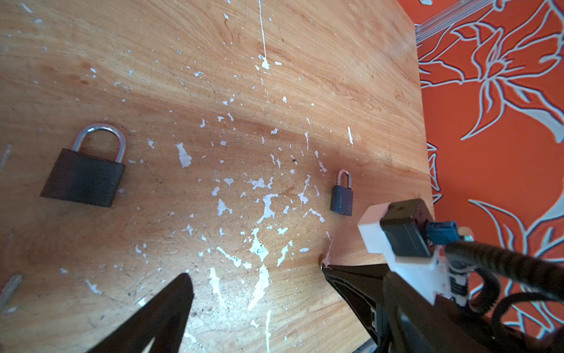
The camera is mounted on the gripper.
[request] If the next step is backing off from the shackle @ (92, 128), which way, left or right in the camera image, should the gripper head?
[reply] Right
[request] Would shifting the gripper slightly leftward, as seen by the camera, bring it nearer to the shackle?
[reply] Yes
